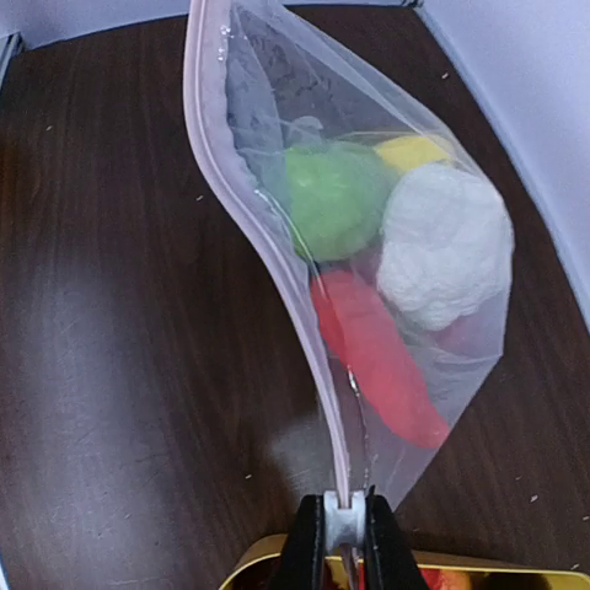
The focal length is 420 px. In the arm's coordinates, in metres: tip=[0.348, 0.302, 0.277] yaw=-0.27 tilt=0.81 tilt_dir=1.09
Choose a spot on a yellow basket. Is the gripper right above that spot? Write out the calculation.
Yellow basket: at (261, 556)
Where the gripper would land: (352, 515)
Offset right in the image ≈ -0.024 m
Offset up in the image ≈ -0.055 m
Image right, in the arm's axes = (cos(yaw), sin(yaw)) = (cos(-0.27), sin(-0.27)) = (0.964, -0.267)
Image up, in the arm's axes = (-sin(yaw), cos(yaw)) = (0.267, 0.964)
Move = offset right × image right + offset up × image up = -0.024 × (0.964, -0.267) + (-0.055) × (0.267, 0.964) = (-0.038, -0.047) m
Target = tip + move = (0.348, 0.302) + (-0.038, -0.047) = (0.310, 0.255) m
Length of the move = √((-0.038)² + (-0.047)²) = 0.060 m
Lined up (within 0.02 m)? 0.060 ≥ 0.02, so no
